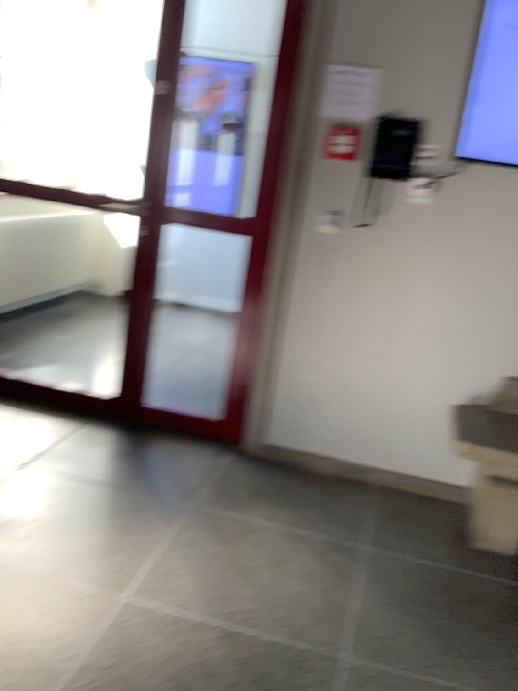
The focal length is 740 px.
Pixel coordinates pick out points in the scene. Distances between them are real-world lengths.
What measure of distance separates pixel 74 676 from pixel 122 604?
34 centimetres

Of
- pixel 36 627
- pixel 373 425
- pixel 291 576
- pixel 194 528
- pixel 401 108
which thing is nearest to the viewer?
pixel 36 627

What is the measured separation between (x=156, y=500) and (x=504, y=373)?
1.58 m

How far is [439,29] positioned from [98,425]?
237 cm

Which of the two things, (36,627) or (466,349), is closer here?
(36,627)

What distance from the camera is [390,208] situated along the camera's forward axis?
319 cm

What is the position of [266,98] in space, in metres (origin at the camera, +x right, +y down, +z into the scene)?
(0.04, -1.09, 3.23)

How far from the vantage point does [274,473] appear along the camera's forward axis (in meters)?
3.42

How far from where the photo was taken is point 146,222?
346 centimetres

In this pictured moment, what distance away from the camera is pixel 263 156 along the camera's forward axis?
10.8ft

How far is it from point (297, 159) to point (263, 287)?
1.93 ft

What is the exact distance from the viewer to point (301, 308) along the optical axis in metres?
3.37

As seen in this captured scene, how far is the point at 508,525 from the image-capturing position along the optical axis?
114 inches

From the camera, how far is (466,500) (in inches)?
128

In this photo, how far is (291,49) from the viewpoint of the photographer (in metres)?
3.16

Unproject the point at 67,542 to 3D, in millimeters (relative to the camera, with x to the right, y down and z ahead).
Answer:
(-657, 674, 2569)

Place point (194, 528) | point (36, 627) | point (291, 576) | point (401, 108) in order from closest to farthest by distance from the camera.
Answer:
point (36, 627) → point (291, 576) → point (194, 528) → point (401, 108)

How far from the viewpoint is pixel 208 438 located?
3.65m

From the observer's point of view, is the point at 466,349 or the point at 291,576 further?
the point at 466,349

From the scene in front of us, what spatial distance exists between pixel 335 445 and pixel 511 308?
1010 millimetres

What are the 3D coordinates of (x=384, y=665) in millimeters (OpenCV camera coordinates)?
(366, 937, 2183)

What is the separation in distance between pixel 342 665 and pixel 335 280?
66.0 inches
